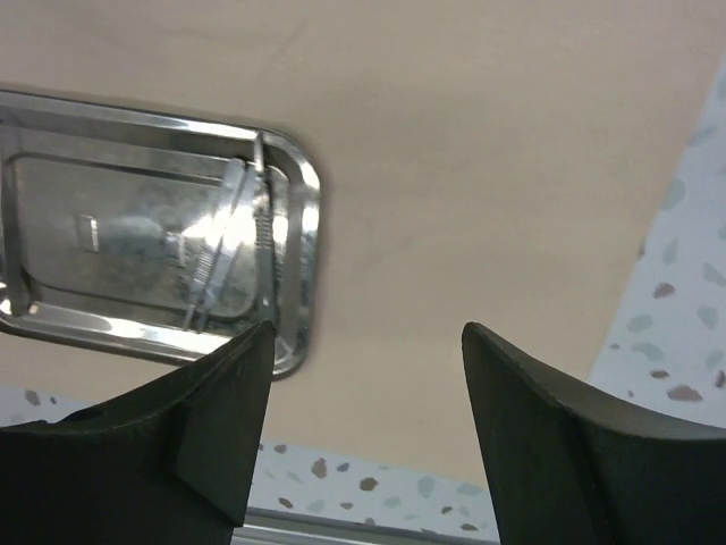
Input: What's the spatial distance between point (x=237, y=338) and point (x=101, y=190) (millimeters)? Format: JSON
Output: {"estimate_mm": 207}
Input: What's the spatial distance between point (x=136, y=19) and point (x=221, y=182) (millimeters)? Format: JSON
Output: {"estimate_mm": 91}
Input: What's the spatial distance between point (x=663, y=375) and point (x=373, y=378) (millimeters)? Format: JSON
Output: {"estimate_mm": 184}
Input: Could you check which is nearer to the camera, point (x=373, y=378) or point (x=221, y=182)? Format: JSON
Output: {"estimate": "point (x=221, y=182)"}
